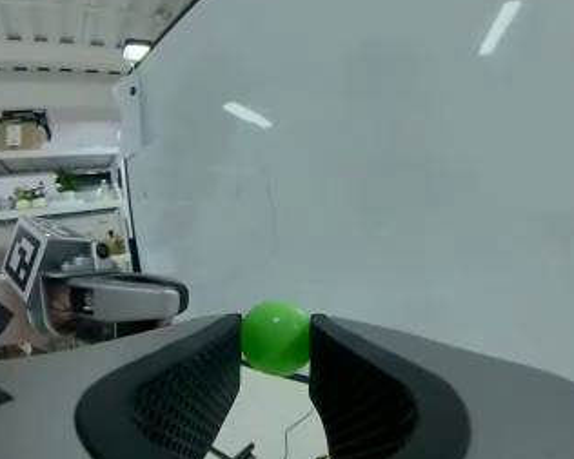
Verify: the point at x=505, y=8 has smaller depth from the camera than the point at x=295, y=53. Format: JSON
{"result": true}
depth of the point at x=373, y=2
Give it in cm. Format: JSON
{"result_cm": 31.4}
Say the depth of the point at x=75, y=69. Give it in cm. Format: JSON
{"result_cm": 203.7}
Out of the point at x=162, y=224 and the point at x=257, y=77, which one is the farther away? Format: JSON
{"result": "point at x=162, y=224"}
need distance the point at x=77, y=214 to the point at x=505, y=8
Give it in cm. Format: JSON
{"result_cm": 267.9}
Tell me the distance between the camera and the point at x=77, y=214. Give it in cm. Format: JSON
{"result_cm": 195.8}
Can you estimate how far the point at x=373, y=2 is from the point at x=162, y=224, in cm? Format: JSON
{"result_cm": 73.3}
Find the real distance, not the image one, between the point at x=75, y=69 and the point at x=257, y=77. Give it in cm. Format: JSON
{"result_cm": 292.1}
